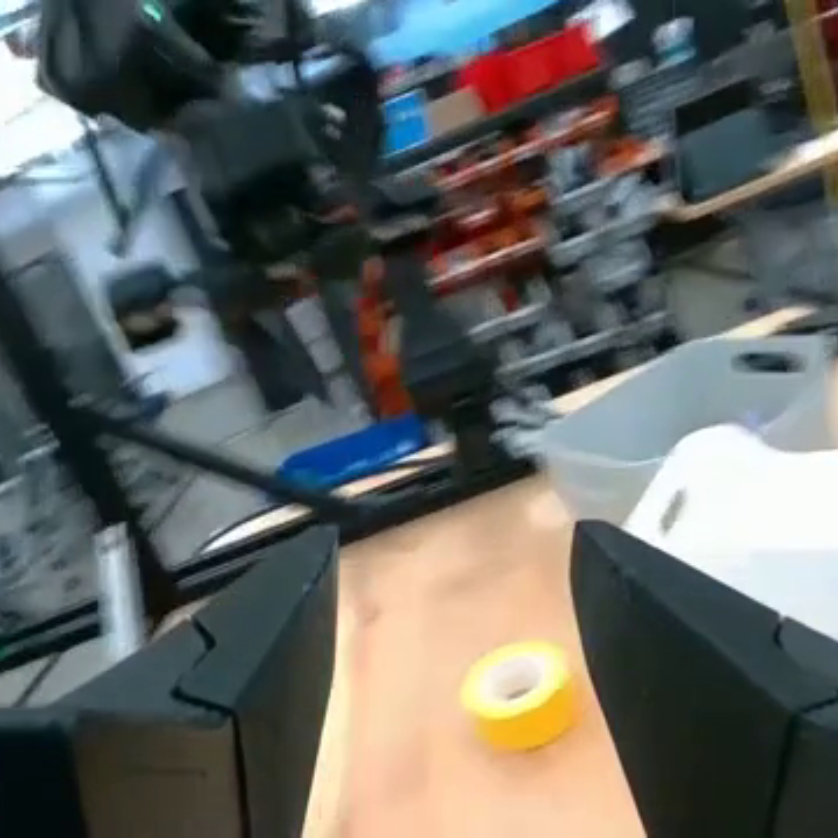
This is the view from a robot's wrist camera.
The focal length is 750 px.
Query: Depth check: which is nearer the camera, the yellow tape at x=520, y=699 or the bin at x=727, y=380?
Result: the yellow tape
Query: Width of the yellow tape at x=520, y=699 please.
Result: 58 mm
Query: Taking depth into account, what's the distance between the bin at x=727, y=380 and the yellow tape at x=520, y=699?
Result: 350 mm
